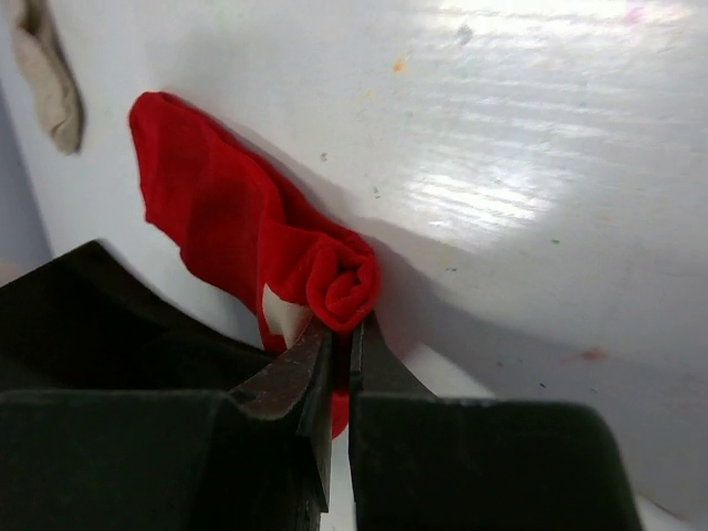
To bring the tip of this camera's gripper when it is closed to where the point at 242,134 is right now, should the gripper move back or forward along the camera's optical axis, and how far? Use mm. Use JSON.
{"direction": "forward", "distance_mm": 34}

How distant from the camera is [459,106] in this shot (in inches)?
4.47

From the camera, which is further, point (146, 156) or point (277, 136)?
point (146, 156)

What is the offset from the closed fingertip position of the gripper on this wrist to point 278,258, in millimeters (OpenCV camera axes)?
(-24, -20, 4)

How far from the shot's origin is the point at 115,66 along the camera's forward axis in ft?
0.82

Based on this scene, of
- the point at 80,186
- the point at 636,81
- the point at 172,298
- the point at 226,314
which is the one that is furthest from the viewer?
the point at 80,186

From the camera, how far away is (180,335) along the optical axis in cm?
18.4

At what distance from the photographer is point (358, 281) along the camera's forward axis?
14.3 cm

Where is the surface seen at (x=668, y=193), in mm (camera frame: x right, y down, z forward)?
(63, -14, 88)

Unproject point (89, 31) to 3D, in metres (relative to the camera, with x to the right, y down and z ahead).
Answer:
(-0.165, -0.140, 0.259)

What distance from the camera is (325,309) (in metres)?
0.14

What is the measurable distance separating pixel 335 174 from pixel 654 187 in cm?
9.6

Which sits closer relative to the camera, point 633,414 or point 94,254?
point 633,414

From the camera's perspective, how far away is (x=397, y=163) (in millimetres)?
133

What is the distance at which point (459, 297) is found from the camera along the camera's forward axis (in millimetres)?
132

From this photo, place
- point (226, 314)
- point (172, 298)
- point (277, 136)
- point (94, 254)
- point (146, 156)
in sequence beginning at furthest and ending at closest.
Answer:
point (172, 298), point (226, 314), point (146, 156), point (94, 254), point (277, 136)

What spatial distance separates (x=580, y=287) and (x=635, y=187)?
0.088 feet

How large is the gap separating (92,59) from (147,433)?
1.033 ft

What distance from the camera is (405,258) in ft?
0.47

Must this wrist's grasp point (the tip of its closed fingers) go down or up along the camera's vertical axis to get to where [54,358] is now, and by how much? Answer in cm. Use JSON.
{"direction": "down", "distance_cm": 1.9}

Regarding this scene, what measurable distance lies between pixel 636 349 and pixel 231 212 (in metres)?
0.16

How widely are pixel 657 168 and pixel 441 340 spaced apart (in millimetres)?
79

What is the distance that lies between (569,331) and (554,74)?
63 mm

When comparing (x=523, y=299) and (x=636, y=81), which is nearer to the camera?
(x=636, y=81)

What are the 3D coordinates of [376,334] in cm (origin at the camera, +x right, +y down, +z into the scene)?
(0.4, 1.9, 11.6)

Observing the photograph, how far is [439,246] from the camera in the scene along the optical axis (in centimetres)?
13.2

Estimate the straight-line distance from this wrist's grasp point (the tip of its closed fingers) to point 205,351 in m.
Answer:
0.07
